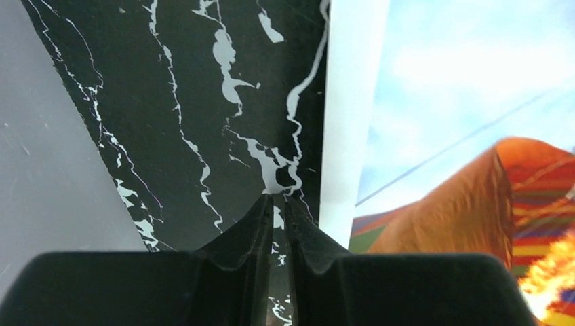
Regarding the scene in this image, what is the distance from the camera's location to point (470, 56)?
0.303ft

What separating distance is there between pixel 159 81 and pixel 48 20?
0.046 meters

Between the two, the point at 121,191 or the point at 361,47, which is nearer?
the point at 361,47

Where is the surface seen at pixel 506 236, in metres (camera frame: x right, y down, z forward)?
(0.109, 0.034, 0.140)

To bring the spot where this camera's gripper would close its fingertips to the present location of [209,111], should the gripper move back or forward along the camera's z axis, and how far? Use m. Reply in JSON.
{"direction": "back", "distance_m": 0.024}

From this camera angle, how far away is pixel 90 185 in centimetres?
17.1

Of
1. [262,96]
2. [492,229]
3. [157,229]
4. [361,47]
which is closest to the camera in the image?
[361,47]

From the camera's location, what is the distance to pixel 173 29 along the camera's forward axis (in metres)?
0.105

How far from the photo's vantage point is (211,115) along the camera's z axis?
127 millimetres

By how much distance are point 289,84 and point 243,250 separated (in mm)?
63

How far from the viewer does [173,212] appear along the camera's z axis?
0.180m

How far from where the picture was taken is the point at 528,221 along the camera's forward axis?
132mm

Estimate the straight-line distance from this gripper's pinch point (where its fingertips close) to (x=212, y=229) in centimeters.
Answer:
5.9

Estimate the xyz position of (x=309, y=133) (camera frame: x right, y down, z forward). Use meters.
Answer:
(0.011, -0.014, 0.123)

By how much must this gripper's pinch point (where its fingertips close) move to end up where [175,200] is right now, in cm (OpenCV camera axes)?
(-6.0, 0.3, 2.2)

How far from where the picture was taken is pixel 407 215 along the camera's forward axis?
138mm

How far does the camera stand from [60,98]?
13.6 cm

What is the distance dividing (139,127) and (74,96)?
0.104 ft

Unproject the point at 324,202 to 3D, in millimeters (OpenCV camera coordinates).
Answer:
(20, 17, 140)

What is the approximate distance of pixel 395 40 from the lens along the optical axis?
3.59 inches

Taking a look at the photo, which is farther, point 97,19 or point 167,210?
point 167,210

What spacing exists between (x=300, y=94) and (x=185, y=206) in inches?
4.05

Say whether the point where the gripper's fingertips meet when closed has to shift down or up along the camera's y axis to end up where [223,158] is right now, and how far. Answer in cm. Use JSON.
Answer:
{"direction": "up", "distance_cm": 2.1}

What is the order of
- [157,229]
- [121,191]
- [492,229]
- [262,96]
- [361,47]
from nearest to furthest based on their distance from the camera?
[361,47] → [262,96] → [492,229] → [121,191] → [157,229]

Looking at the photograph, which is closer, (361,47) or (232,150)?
(361,47)

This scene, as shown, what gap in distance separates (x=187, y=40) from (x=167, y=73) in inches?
0.69

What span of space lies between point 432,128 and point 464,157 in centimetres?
2.2
